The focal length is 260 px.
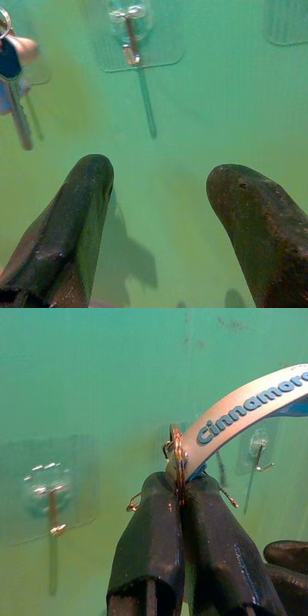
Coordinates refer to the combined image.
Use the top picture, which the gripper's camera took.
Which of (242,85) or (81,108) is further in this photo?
(81,108)

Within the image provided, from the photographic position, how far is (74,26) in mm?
150

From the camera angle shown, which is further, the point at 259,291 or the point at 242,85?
the point at 242,85

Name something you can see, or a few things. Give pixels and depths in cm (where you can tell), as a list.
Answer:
- hook (130,38): 14.5 cm
- single key (10,89)

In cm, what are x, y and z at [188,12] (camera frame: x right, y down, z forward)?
(1.7, -7.1, 13.0)

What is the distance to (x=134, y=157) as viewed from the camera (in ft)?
0.61

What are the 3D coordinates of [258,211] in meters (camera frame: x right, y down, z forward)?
(0.028, 0.015, 0.070)

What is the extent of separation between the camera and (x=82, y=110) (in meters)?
0.18

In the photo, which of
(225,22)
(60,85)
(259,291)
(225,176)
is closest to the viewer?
(259,291)

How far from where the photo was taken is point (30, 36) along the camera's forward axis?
0.531 ft

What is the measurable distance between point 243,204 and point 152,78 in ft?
0.33

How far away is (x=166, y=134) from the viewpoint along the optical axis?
169 millimetres

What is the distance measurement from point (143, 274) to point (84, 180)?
0.705ft

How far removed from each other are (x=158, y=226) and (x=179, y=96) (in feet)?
0.36

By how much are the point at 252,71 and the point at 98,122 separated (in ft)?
0.34

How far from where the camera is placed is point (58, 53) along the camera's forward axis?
162 millimetres

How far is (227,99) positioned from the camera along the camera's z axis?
0.14 m

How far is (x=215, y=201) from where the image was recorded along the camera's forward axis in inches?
3.70
